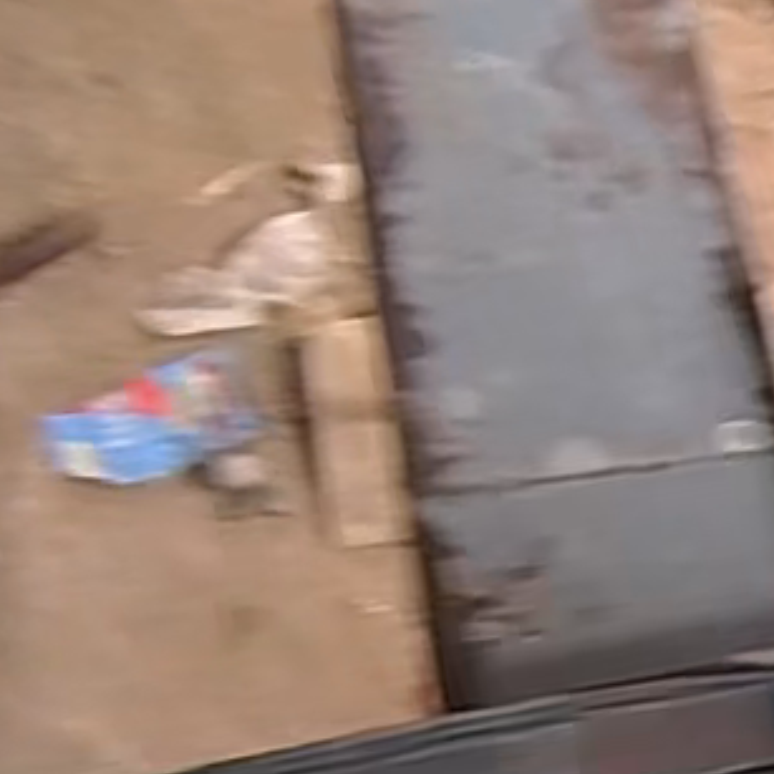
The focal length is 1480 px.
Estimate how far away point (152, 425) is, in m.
0.993
